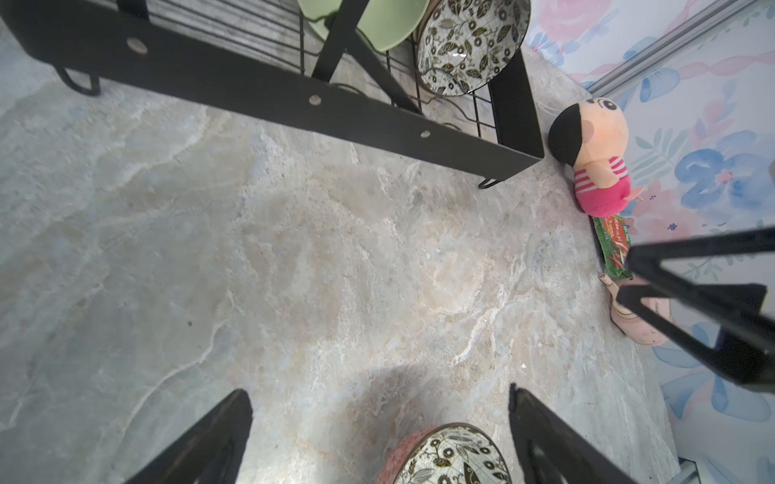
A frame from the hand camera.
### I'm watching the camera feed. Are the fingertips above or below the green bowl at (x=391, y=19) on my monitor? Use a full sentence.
The fingertips appear below the green bowl at (x=391, y=19) in the picture.

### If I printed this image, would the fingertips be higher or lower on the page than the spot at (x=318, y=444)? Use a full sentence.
In the image, the fingertips appear higher than the spot at (x=318, y=444).

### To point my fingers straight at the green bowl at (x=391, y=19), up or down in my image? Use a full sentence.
In the camera picture, the jaws need to travel toward the green bowl by going up.

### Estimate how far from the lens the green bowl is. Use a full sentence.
The green bowl sits 10 in from the camera.

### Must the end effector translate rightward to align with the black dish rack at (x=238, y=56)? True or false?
False

